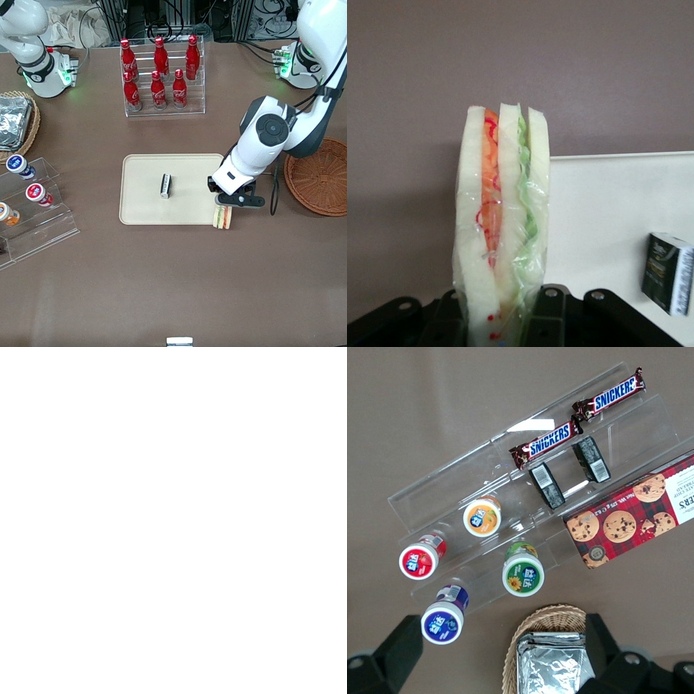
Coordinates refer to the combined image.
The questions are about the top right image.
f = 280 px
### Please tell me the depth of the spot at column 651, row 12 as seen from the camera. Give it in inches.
roughly 12.0 in

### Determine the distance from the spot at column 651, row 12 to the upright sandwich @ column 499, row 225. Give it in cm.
roughly 30.8 cm

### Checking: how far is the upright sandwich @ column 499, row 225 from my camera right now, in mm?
roughly 138 mm

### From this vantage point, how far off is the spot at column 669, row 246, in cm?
roughly 28.7 cm

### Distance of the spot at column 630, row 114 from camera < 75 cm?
yes

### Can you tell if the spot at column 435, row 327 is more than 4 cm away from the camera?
yes

